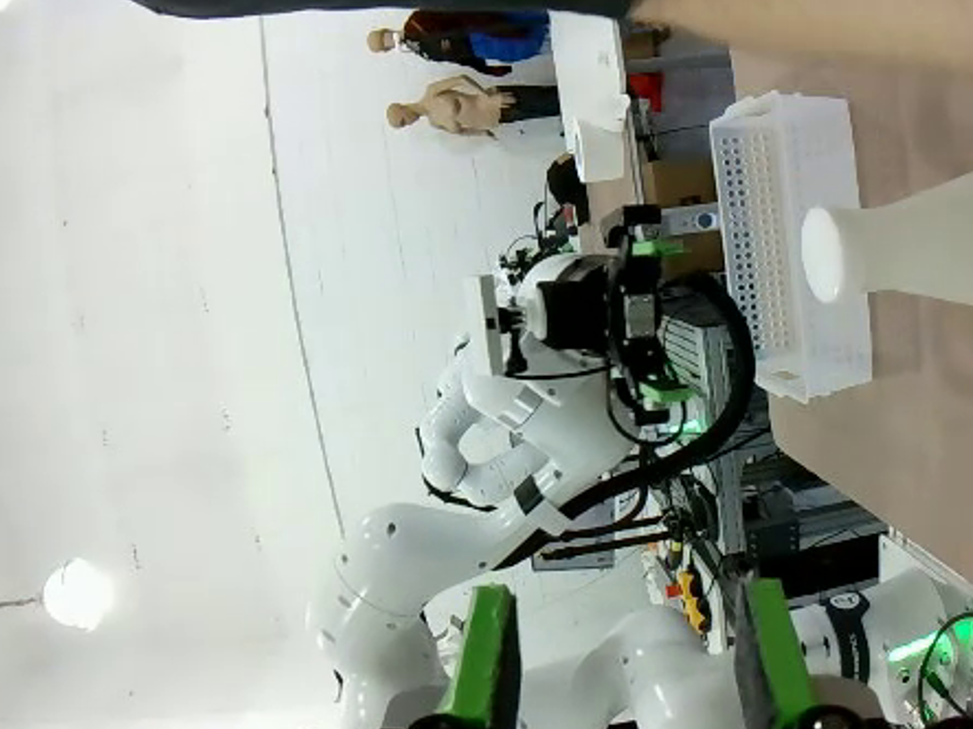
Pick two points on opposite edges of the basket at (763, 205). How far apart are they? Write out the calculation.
True size ≈ 27.4 cm
Opposite edges: (776, 92), (812, 395)
Apparent size = √((812 − 776)² + (395 − 92)²) = 305 px
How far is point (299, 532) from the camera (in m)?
4.83
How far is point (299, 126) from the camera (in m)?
4.31
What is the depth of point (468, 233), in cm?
468.8
